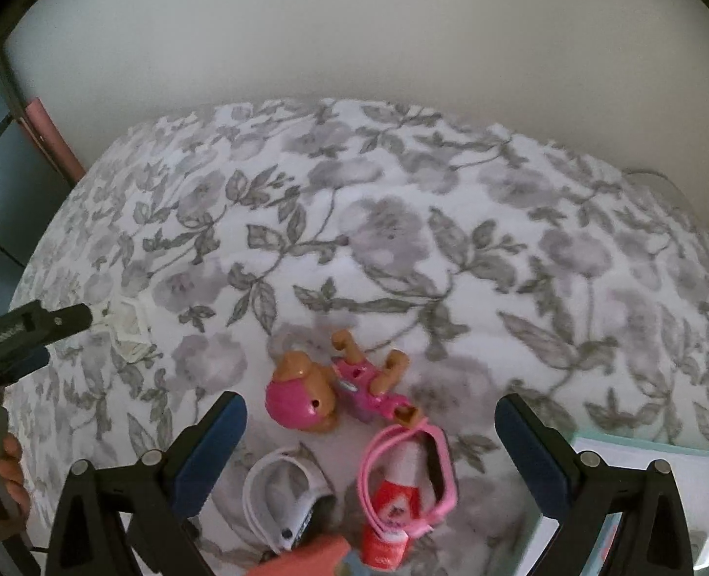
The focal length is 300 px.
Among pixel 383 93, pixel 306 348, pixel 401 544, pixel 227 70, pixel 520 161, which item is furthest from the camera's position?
pixel 227 70

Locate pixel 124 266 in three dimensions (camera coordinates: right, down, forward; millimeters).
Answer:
(-253, -28, 260)

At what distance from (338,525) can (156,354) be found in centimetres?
18.8

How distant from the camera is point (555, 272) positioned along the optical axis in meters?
0.19

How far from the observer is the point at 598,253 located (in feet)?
0.62

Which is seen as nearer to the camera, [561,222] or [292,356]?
[292,356]

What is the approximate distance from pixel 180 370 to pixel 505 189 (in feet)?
0.99

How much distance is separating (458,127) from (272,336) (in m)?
0.28

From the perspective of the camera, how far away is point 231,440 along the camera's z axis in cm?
8.6

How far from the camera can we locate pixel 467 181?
23.7 cm

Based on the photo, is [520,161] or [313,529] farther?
[520,161]

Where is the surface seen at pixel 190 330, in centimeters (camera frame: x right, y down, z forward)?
(-12.8, 3.1, 20.8)

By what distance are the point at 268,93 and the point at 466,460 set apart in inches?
19.99

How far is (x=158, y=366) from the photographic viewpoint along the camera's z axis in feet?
0.65

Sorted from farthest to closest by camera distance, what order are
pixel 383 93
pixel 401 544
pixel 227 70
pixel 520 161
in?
pixel 227 70
pixel 383 93
pixel 520 161
pixel 401 544

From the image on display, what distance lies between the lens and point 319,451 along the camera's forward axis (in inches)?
6.21

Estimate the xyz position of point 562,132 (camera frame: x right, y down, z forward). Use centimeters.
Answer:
(24.6, -19.4, 26.4)

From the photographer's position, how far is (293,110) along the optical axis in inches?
13.38

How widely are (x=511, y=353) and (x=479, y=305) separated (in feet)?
0.12

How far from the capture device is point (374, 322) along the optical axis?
0.19 metres

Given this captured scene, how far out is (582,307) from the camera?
170 millimetres

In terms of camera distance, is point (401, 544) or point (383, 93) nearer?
point (401, 544)

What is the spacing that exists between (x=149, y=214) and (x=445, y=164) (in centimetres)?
33.0
